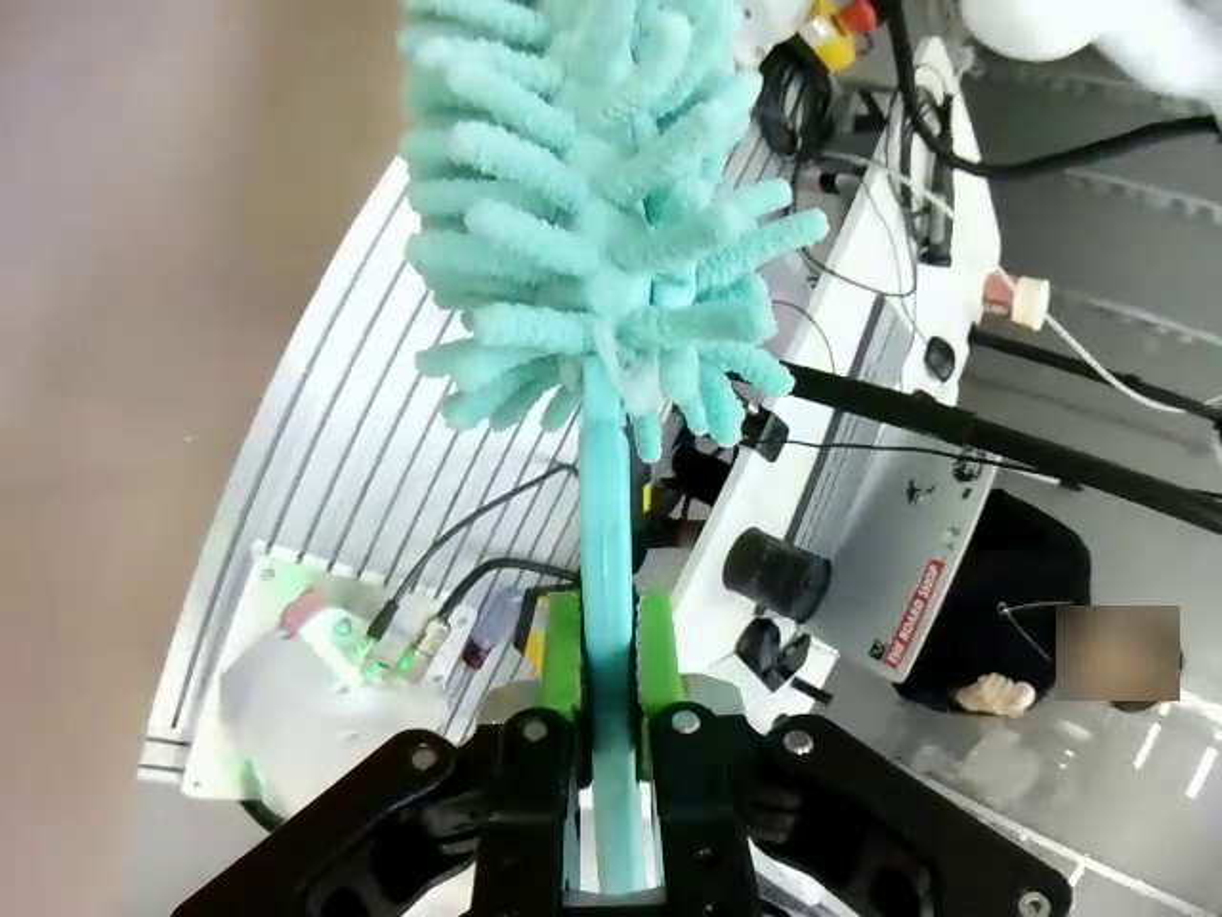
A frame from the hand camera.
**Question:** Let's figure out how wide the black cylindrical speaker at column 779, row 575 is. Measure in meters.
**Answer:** around 0.074 meters

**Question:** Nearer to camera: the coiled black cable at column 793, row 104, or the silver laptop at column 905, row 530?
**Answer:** the coiled black cable

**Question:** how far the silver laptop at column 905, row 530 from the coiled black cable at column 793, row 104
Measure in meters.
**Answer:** around 0.572 meters

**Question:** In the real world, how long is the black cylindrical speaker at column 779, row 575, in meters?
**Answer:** around 0.120 meters

